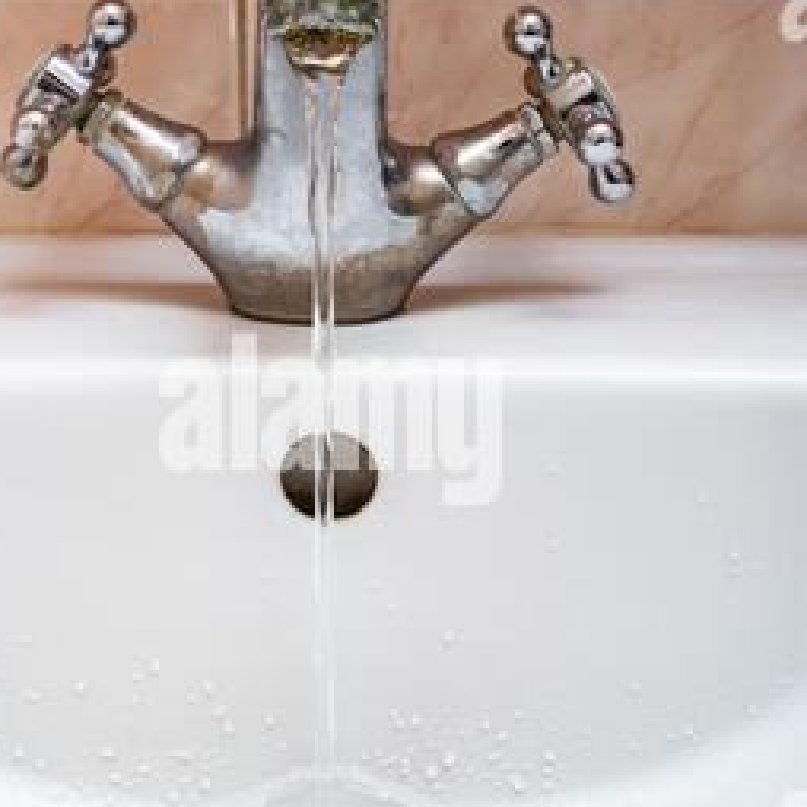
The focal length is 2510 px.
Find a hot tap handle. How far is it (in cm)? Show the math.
Position in the image: (573, 106)
Edge pixels: (519, 11), (627, 198)
Span in the image = sqrt((627 - 519)^2 + (198 - 11)^2) = 216 px
Real span ≈ 6.0 cm
Distance from the camera = focal length * real span / span in the image = 2510 * 6.0 / 216 = 69.7 cm
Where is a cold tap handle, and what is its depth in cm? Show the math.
Position in the image: (65, 93)
Edge pixels: (7, 179), (122, 1)
Span in the image = sqrt((122 - 7)^2 + (179 - 1)^2) = 212 px
Real span ≈ 5.9 cm
Distance from the camera = focal length * real span / span in the image = 2510 * 5.9 / 212 = 69.9 cm
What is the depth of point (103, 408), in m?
0.687
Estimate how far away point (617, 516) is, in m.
0.687
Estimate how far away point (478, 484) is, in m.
0.687
